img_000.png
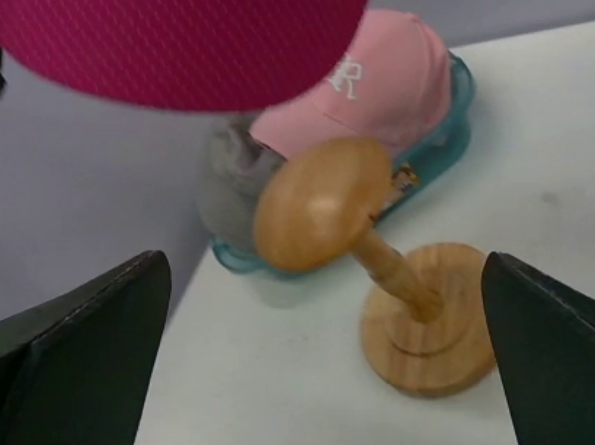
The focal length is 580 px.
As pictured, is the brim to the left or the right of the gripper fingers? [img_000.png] left
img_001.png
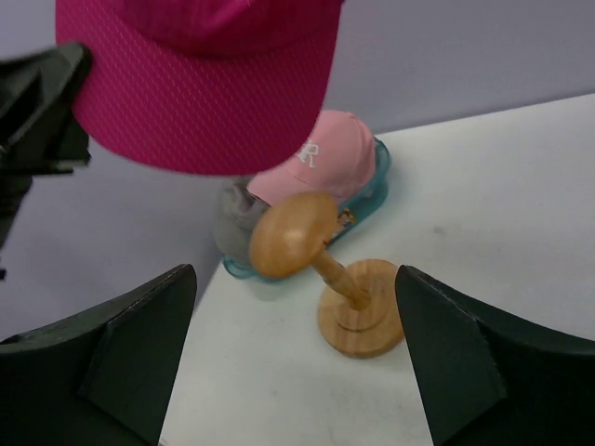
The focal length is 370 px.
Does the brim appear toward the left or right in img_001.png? left
